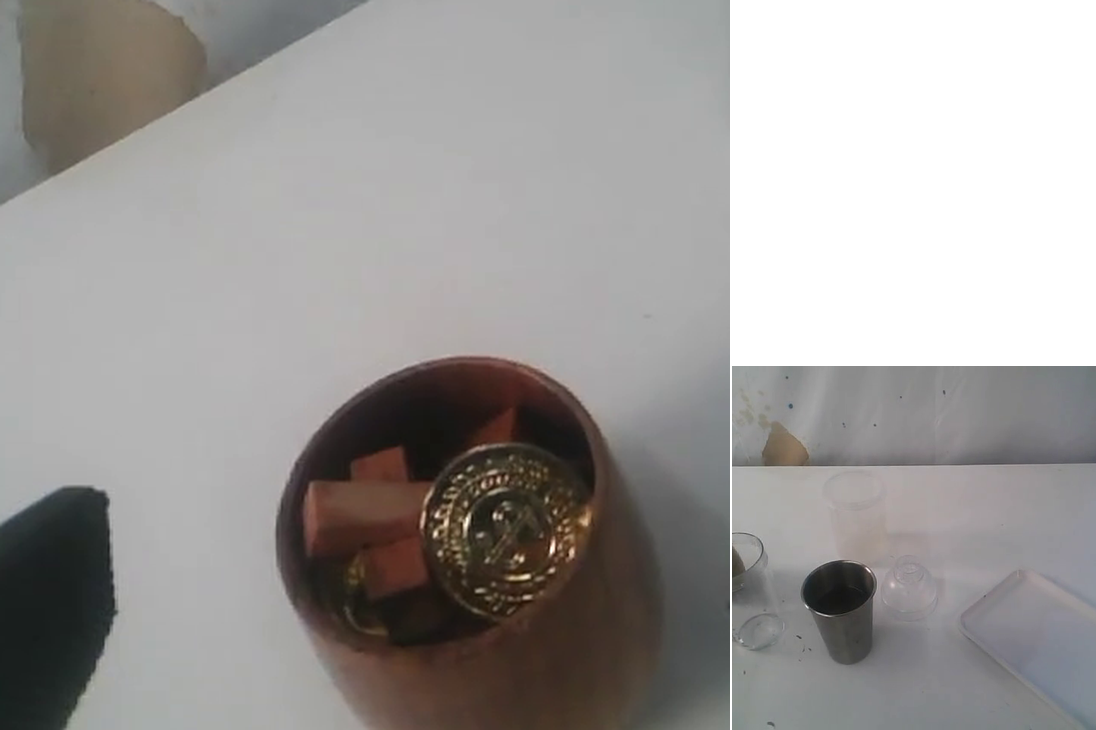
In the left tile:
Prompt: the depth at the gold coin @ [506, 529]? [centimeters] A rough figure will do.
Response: Roughly 16 cm from the viewpoint.

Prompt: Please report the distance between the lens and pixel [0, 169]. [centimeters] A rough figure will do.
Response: Approximately 50 cm.

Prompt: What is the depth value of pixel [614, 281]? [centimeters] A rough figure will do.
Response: About 28 cm.

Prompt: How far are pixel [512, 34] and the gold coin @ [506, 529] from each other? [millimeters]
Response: I get 336 mm.

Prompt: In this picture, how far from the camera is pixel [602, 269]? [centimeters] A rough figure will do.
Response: Roughly 28 cm from the viewpoint.

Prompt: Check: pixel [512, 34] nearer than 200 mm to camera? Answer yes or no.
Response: No.

